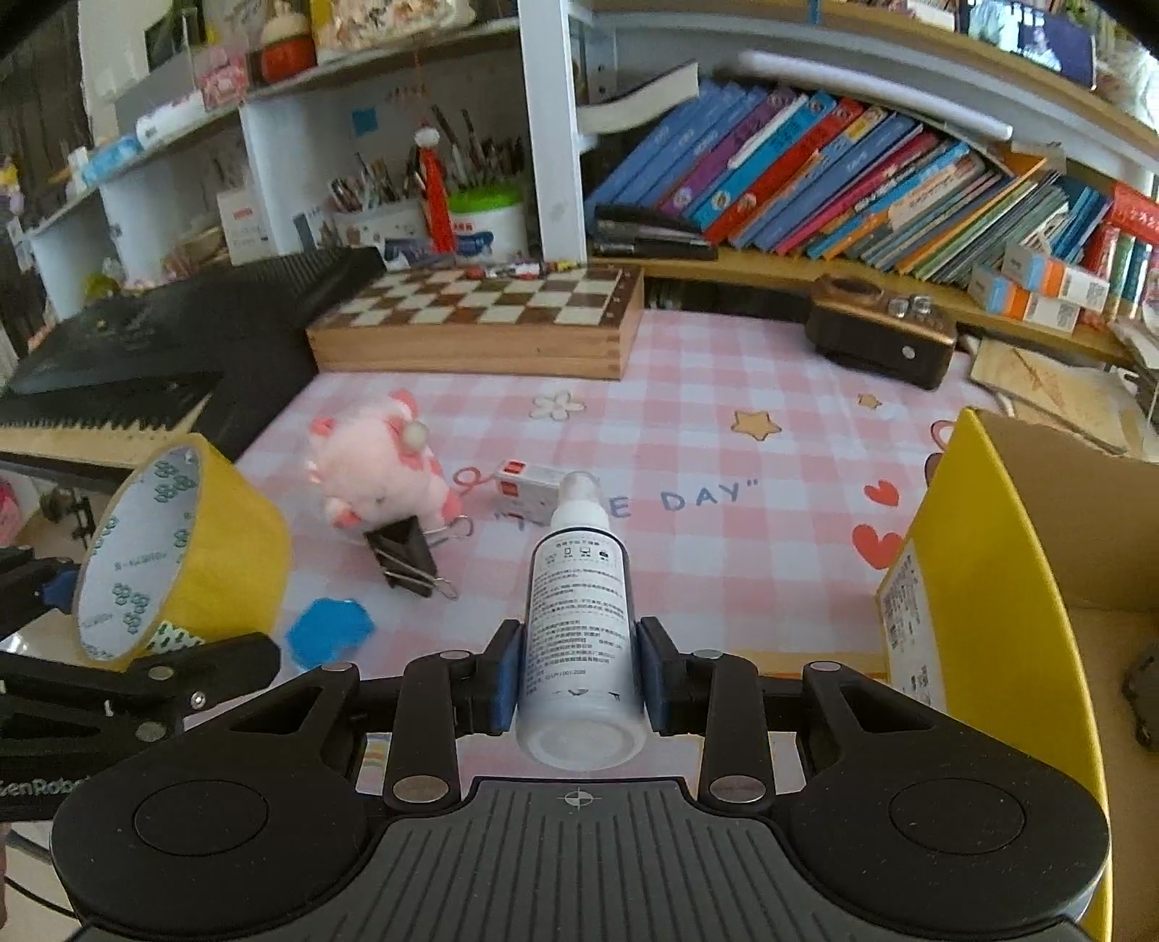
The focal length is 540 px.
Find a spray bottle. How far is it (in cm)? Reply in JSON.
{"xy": [579, 616], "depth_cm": 13.0}
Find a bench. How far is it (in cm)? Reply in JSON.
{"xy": [724, 449], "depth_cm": 34.3}
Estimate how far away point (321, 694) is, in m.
0.077
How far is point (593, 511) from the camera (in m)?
0.166
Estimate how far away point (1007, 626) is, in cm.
12.5
